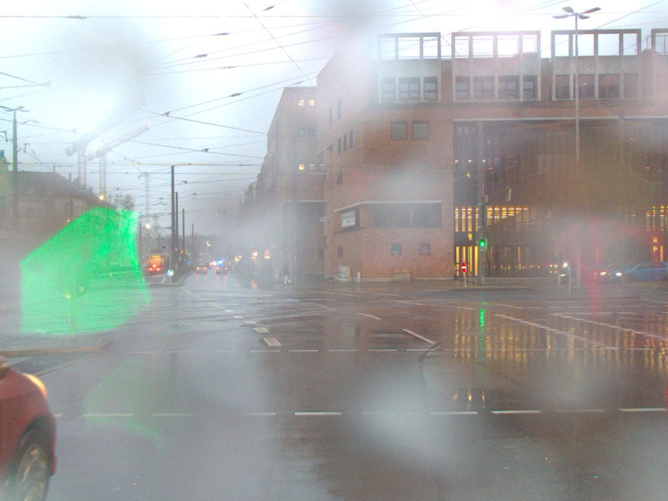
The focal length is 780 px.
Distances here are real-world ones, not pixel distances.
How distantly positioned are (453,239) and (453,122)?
9487mm

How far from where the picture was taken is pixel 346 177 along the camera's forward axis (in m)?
73.2

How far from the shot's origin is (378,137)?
219 ft

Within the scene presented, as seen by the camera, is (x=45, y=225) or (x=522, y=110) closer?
(x=45, y=225)

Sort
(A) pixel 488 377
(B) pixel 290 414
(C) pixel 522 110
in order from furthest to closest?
(C) pixel 522 110, (A) pixel 488 377, (B) pixel 290 414

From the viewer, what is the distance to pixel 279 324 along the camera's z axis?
79.1 metres

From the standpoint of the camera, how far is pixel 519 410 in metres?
8.11

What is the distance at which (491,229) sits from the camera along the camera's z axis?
6453cm

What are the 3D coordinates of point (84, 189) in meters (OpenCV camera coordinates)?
(-3.50, -0.82, 11.19)

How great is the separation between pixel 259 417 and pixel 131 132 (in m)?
5.21

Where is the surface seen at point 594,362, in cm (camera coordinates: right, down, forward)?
(1387, 571, 4103)

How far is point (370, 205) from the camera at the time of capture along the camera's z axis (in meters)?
68.3

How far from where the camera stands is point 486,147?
65166 millimetres

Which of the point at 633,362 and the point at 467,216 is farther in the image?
the point at 467,216

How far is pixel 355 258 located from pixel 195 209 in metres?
17.6

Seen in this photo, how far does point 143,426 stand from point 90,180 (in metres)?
5.01

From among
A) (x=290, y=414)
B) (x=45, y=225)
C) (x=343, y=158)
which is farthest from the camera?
(x=343, y=158)

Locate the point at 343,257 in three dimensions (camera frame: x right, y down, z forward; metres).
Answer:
(0.96, 0.65, 74.55)

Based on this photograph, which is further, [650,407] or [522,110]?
[522,110]

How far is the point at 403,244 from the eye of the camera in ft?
218

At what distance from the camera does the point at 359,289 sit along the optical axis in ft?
220

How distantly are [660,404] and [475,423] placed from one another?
228 cm

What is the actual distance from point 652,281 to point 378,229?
27.3 metres
